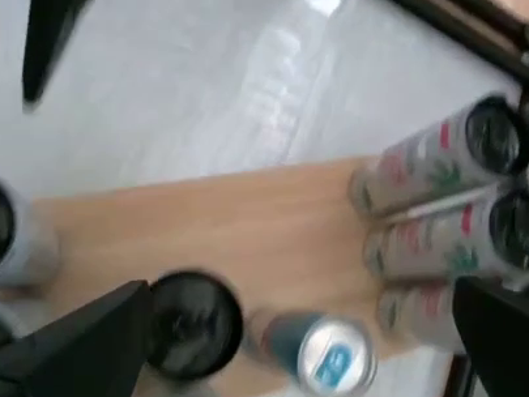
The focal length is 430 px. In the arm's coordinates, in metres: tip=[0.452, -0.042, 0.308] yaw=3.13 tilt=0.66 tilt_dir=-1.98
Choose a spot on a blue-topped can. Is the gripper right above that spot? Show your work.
Blue-topped can: pixel (331, 354)
Where the gripper would land: (219, 321)
Gap right in the picture: about 0.071 m
Gap up in the picture: about -0.017 m
Picture right, in the arm's axes = (cos(yaw), sin(yaw)) = (cos(3.13), sin(3.13)) = (-1.000, 0.012)
Picture up, in the arm's axes = (-sin(yaw), cos(yaw)) = (-0.012, -1.000)
Move = gap right * picture right + gap up * picture up = 0.071 * (-1.000, 0.012) + (-0.017) * (-0.012, -1.000) = (-0.071, 0.018) m
Target = tip + move = (0.452, -0.042) + (-0.071, 0.018) = (0.381, -0.024) m
Length of the move = sqrt((-0.071)^2 + 0.018^2) = 0.073 m
Lined up (within 0.02 m)? 0.073 >= 0.02, so no
